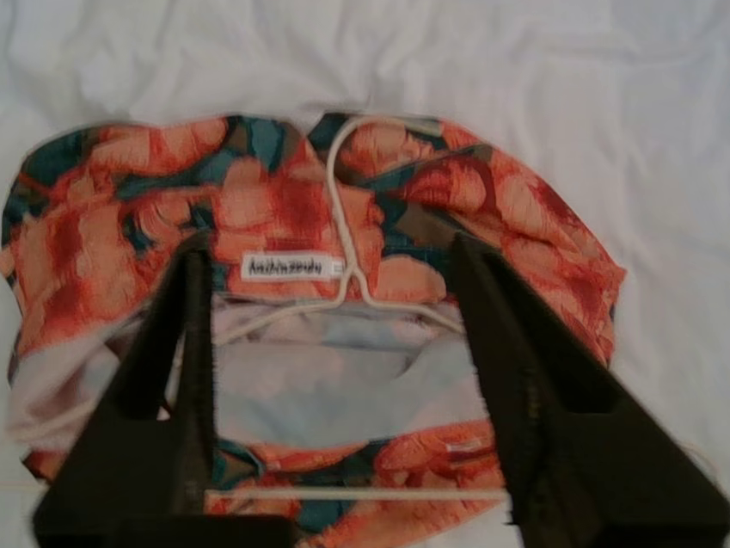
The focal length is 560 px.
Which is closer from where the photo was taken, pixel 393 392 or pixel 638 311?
pixel 393 392

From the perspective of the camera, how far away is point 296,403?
28.4cm

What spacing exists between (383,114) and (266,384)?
0.573 ft

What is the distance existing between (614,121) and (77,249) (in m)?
0.352

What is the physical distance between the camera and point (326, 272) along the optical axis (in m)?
0.305

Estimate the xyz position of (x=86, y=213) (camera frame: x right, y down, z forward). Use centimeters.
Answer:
(-16.4, -3.5, 30.8)

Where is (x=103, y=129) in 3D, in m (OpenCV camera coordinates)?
(-0.167, -0.093, 0.336)

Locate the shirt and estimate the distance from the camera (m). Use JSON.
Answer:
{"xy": [105, 251], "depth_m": 0.301}

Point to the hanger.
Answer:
[352, 257]

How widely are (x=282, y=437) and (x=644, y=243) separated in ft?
0.856

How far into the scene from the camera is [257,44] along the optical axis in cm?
39.0

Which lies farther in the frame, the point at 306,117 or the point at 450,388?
the point at 306,117

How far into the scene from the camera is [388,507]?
32.1 cm

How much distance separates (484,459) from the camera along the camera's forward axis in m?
0.320

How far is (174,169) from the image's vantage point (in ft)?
1.075

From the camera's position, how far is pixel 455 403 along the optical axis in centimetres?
30.1

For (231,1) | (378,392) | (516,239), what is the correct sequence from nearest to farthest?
1. (378,392)
2. (516,239)
3. (231,1)

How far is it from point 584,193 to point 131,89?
0.320m

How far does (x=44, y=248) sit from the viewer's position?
0.316 meters
